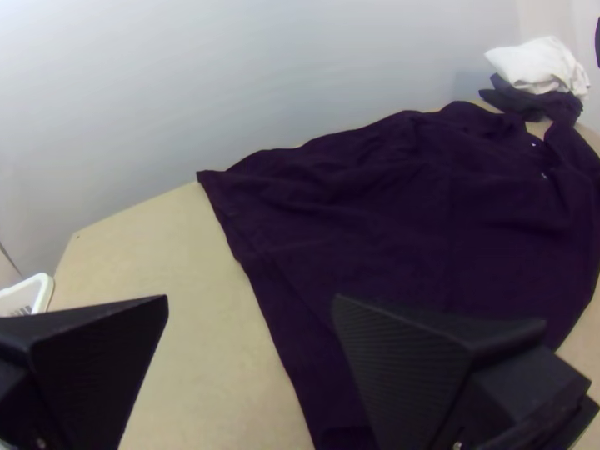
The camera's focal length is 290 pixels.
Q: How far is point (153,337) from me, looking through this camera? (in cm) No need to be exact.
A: ~8 cm
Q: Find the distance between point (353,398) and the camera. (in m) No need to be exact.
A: ~0.16 m
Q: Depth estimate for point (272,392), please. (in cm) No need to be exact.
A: ~18 cm
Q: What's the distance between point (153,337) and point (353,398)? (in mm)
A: ~139 mm
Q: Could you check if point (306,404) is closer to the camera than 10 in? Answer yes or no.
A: yes
